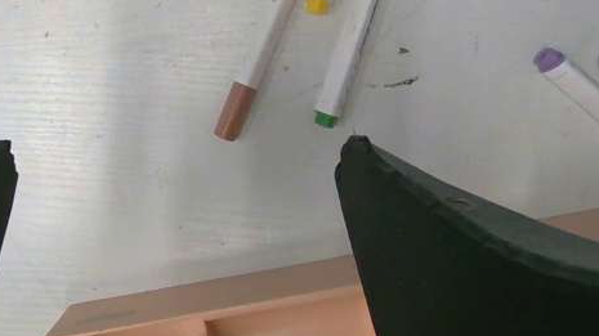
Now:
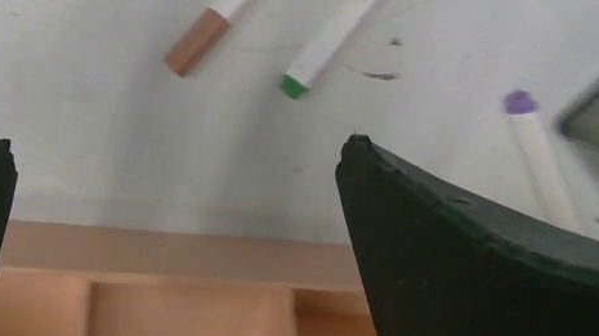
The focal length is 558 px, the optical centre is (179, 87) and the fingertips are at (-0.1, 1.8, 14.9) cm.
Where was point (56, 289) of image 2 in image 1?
[179, 332]
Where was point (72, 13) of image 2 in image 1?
[137, 121]
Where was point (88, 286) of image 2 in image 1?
[204, 325]
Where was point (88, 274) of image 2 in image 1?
[203, 315]
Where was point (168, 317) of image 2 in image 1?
out of view
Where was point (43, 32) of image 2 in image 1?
[121, 142]
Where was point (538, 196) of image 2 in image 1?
out of view
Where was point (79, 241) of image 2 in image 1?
[196, 292]
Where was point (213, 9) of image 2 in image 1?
[237, 81]
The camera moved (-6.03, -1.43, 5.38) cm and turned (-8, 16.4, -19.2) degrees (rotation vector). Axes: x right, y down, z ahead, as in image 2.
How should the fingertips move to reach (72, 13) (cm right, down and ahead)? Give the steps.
In image 1: (137, 121)
Lens distortion: small
Without the rotation = (137, 121) rotated by (8, -16.4, 19.2) degrees = (-26, -1)
Parallax in x = -26 - 72 = -98 px
Pixels from centre = -26 - 179 = -205 px
Depth = (focal length * move right - pixels from centre * move ahead) / parallax = (558 * (-6.03) - (-205) * 5.38) / (-98) = (-3364.74 - (-1102.9)) / (-98) = -2261.84 / (-98) = 23.1 cm
Right of the camera = (x - centre x) * depth / focal length = (72 - 179) * 23.1 / 558 = -4.4 cm
Down from the camera = (y - centre y) * depth / focal length = (13 - 87) * 23.1 / 558 = -3.1 cm
From the fingertips = (right, down, depth) - fingertips = (-4.4, -3.1, 23.1) - (-0.1, 1.8, 14.9) = (-4.3, -4.9, 8.2) cm
Between the fingers? no
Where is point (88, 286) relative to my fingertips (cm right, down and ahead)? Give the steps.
In image 1: (204, 325)
Lens distortion: small
Without the rotation = (204, 325) rotated by (8, -16.4, 19.2) degrees = (-21, 216)
Parallax in x = -21 - 88 = -109 px
Pixels from centre = -21 - 179 = -200 px
Depth = (focal length * move right - pixels from centre * move ahead) / parallax = (558 * (-6.03) - (-200) * 5.38) / (-109) = (-3364.74 - (-1076)) / (-109) = -2288.74 / (-109) = 21.0 cm
Right of the camera = (x - centre x) * depth / focal length = (88 - 179) * 21.0 / 558 = -3.4 cm
Down from the camera = (y - centre y) * depth / focal length = (286 - 87) * 21.0 / 558 = 7.5 cm
From the fingertips = (right, down, depth) - fingertips = (-3.4, 7.5, 21.0) - (-0.1, 1.8, 14.9) = (-3.3, 5.7, 6.1) cm
Between the fingers? no
